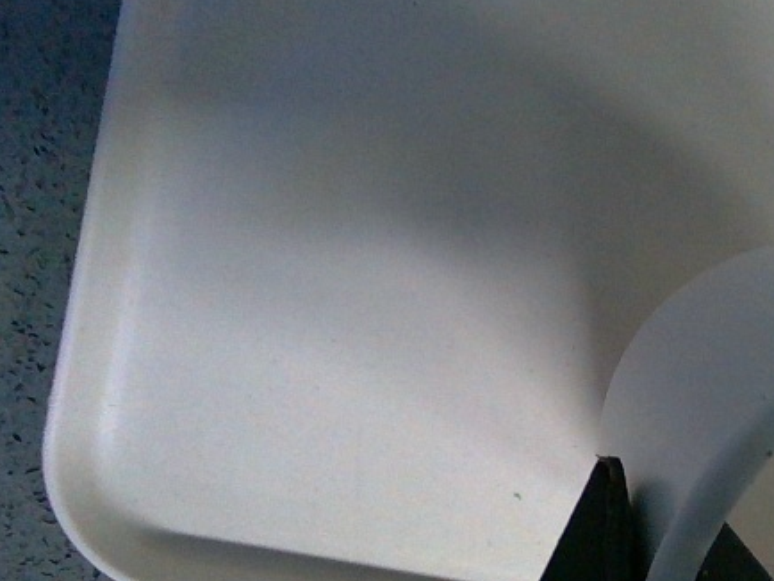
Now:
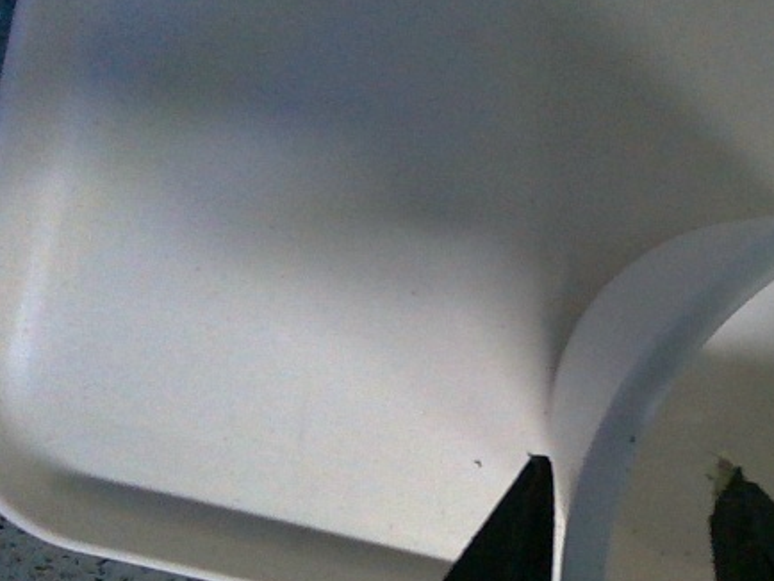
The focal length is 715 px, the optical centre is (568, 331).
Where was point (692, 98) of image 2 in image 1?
[686, 153]
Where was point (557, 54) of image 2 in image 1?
[562, 124]
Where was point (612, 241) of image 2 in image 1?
[624, 285]
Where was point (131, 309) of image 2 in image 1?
[201, 377]
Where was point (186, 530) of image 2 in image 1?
[259, 574]
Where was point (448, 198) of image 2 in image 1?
[475, 258]
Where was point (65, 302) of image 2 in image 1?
[143, 375]
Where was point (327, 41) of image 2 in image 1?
[360, 130]
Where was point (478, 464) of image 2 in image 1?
[518, 497]
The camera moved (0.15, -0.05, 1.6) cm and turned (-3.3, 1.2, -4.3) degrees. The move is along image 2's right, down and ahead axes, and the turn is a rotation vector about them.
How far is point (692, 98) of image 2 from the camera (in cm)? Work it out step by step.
Same point in image 1: (686, 153)
Lens distortion: small
Without the rotation = (686, 153) rotated by (3.3, -1.2, 4.3) degrees = (687, 118)
Disparity in y = 118 − 98 = 20 px
Pixels from centre = 118 − 331 = -213 px
Depth = (focal length × move down − pixels from centre × move ahead) / disparity = (715 × (-0.05) − (-213) × 1.6) / 20 = (-35.75 − (-340.8)) / 20 = 305.05 / 20 = 15.3 cm
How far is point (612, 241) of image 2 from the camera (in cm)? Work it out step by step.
Same point in image 1: (624, 285)
Lens distortion: small
Without the rotation = (624, 285) rotated by (3.3, -1.2, 4.3) degrees = (614, 247)
Disparity in y = 247 − 241 = 6 px, too small to triangulate
Depth ≈ 14.7 cm
